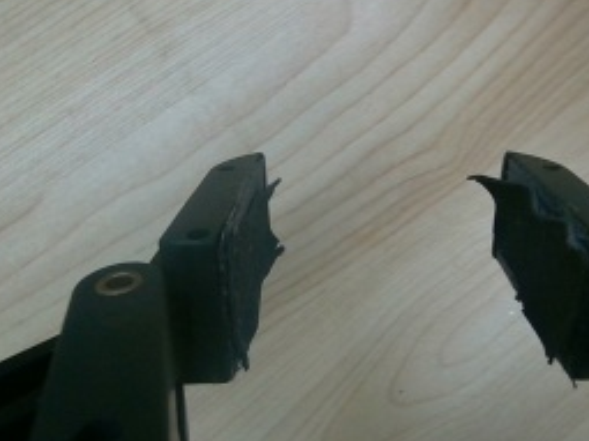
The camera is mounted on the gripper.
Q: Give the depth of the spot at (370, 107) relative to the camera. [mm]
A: The depth is 180 mm.
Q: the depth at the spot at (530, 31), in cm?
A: 17.9 cm or so.
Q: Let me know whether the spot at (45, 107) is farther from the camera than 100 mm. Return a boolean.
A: True
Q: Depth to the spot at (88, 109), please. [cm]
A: Looks like 18.6 cm.
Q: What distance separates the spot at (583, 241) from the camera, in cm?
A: I'd estimate 7.7 cm.
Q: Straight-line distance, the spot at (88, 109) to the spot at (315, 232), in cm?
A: It's about 9.2 cm.
